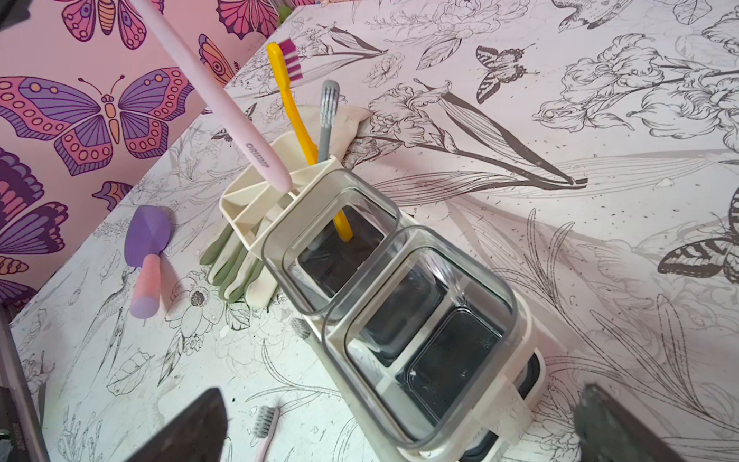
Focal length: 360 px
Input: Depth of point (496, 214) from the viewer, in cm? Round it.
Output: It's roughly 30 cm from the lens.
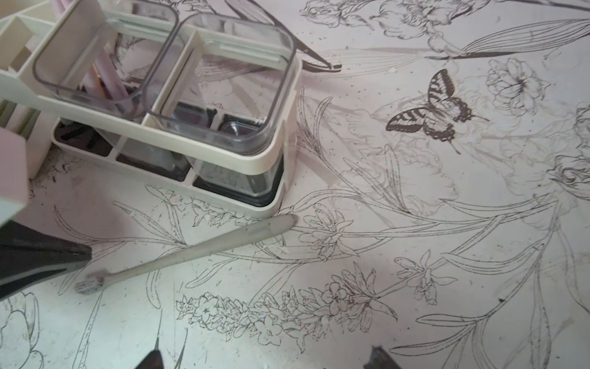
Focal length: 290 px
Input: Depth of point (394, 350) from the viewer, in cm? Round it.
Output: It's roughly 21 cm from the lens.
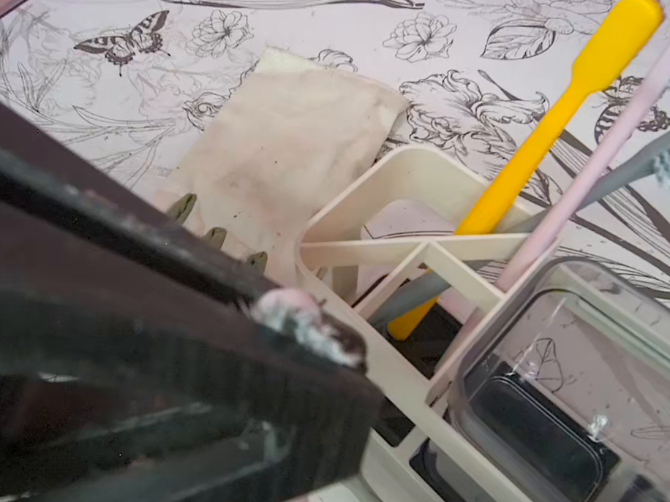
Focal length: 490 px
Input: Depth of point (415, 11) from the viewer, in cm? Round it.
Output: It's roughly 46 cm from the lens.
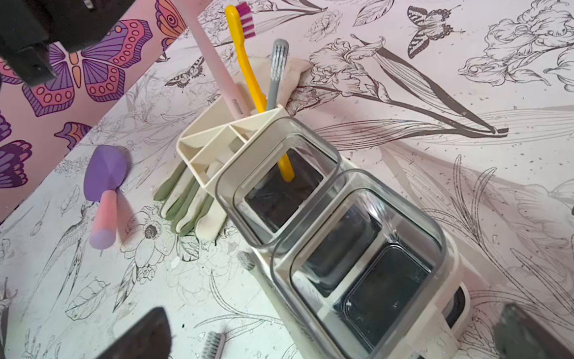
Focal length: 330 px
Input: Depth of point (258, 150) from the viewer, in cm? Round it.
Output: It's roughly 25 cm from the lens.
